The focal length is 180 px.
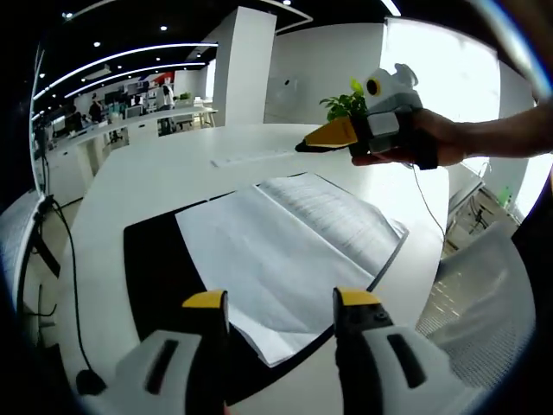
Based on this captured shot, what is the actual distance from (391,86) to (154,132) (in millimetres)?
2374

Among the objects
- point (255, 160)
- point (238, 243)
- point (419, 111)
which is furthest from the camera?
point (255, 160)

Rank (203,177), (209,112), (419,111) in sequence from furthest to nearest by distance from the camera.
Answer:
(209,112), (203,177), (419,111)

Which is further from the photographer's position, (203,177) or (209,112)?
(209,112)

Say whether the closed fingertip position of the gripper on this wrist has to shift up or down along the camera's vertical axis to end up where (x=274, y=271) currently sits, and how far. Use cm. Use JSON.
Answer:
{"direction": "down", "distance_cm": 2.5}

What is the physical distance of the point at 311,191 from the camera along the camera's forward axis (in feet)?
1.31

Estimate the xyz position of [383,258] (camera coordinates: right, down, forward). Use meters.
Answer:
(0.166, 0.081, 0.252)

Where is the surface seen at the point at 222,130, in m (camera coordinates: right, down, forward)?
(-0.317, -0.428, 0.913)

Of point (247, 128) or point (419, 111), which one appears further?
point (247, 128)

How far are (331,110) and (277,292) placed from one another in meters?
0.94

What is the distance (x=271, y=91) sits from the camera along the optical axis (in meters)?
3.23

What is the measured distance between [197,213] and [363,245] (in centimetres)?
29.4

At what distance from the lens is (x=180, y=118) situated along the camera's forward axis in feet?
10.78

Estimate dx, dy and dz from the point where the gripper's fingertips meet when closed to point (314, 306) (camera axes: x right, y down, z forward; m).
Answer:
(0.038, 0.057, 0.073)

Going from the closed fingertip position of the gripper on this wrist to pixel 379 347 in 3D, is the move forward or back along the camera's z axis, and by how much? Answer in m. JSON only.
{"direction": "back", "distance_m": 0.070}

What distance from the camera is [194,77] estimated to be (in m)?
4.99

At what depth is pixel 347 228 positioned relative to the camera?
0.997 ft

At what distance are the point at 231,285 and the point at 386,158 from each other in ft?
0.82

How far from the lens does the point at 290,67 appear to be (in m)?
2.76

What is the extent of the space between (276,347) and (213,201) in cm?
28.2

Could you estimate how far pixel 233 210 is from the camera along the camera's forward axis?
325 millimetres

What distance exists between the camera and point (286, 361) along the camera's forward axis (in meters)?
0.13

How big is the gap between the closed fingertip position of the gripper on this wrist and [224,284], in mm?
119

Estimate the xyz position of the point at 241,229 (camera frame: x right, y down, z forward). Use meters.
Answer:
(-0.061, 0.035, 0.287)

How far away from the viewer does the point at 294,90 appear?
9.323ft

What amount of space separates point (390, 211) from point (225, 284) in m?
0.40

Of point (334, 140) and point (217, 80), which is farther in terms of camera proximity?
point (217, 80)
